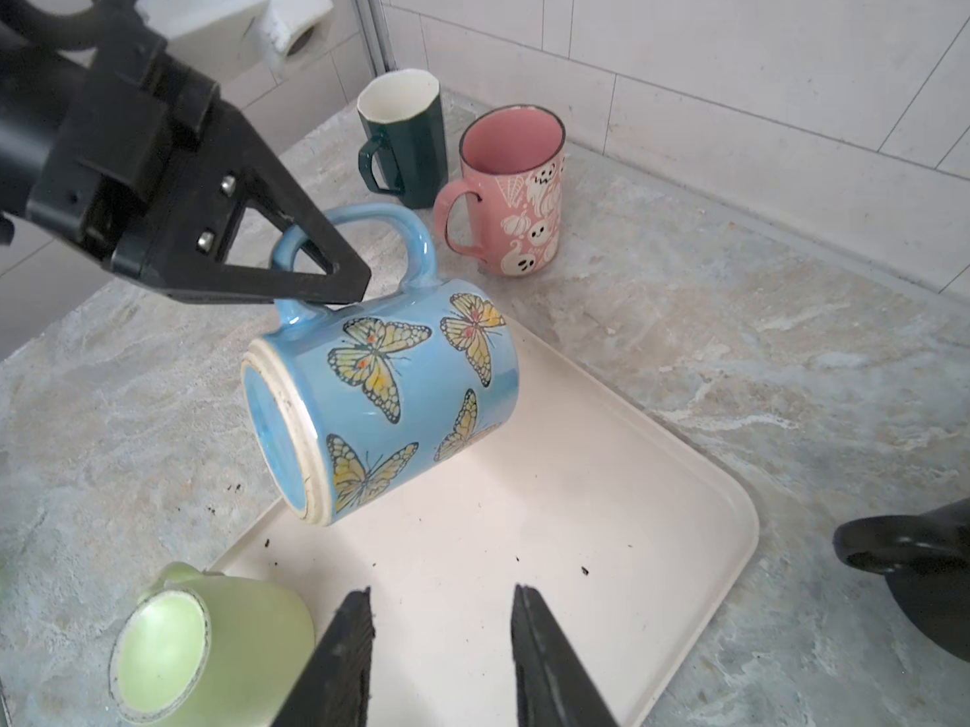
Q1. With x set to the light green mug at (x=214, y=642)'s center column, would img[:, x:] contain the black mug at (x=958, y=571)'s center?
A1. yes

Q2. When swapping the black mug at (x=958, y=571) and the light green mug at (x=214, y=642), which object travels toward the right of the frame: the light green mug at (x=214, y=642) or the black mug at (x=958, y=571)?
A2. the light green mug

